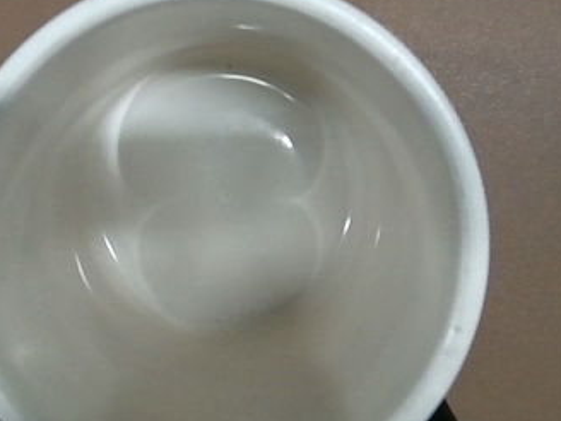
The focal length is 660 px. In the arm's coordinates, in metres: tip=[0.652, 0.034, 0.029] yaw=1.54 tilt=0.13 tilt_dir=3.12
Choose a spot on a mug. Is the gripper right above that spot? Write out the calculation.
Mug: at (209, 247)
Where the gripper would land: (203, 368)
Error right in the picture ≈ 0.000 m
Error up in the picture ≈ 0.027 m
Picture right, in the arm's axes = (cos(yaw), sin(yaw)) = (cos(1.54), sin(1.54)) = (0.031, 1.000)
Picture up, in the arm's axes = (-sin(yaw), cos(yaw)) = (-1.000, 0.031)
Move = error right × picture right + error up × picture up = 0.000 × (0.031, 1.000) + 0.027 × (-1.000, 0.031) = (-0.027, 0.001) m
Target = tip + move = (0.652, 0.034) + (-0.027, 0.001) = (0.625, 0.035) m
Distance to move = √((-0.027)² + 0.001²) = 0.027 m
Lined up (within 0.02 m)? 0.027 ≥ 0.02, so no
